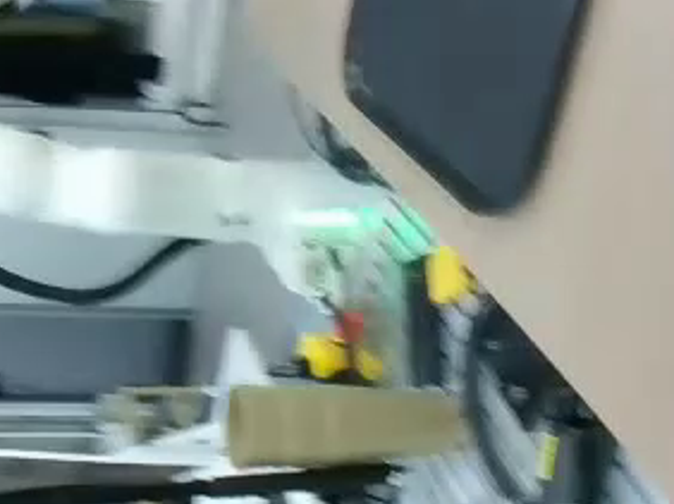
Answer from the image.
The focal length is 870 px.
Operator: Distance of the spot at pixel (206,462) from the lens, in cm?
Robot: 117.9 cm
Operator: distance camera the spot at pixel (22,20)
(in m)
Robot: 3.593 m
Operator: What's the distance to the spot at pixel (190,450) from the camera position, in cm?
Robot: 120.4 cm
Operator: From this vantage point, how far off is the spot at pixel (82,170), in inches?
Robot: 39.4 in
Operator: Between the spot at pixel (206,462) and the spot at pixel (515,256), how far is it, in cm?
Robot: 73.2 cm
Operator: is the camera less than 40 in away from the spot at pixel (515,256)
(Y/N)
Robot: Y
